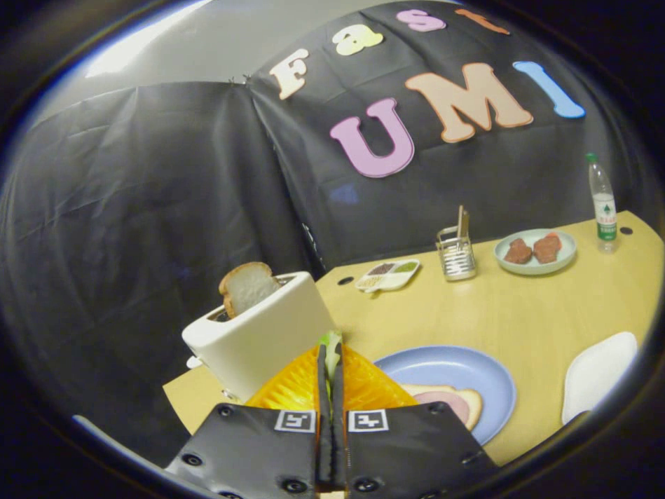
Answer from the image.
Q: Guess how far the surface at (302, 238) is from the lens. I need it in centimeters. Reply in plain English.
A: About 101.0 cm from the camera.
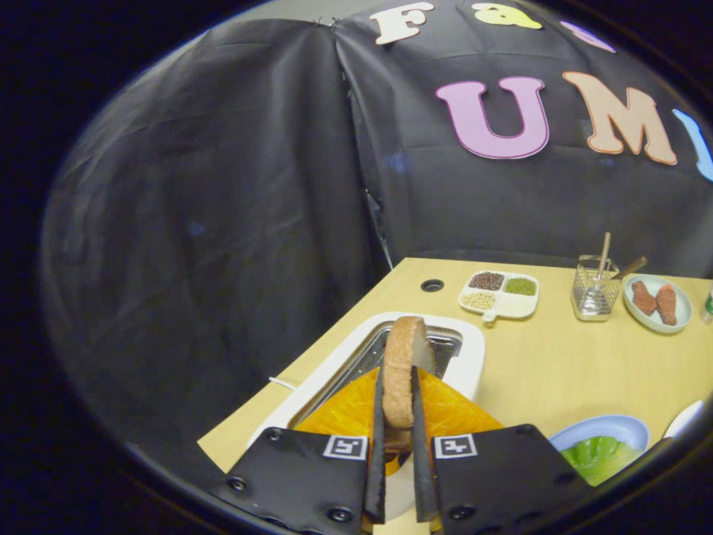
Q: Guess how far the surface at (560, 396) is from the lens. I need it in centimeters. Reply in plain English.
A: About 19.3 cm from the camera.
